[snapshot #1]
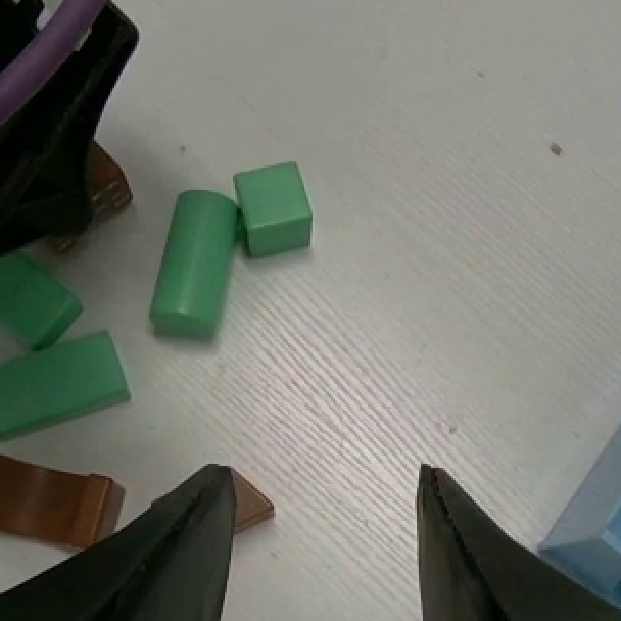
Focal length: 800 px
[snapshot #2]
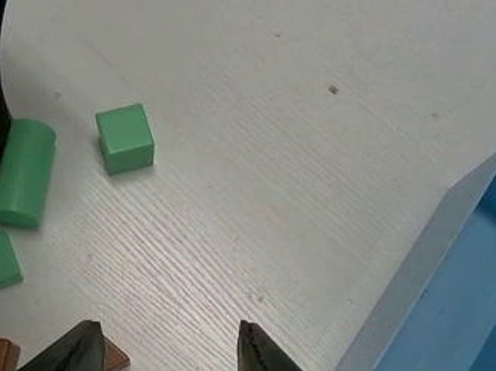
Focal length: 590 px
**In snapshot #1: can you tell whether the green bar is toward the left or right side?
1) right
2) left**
2

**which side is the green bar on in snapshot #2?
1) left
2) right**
1

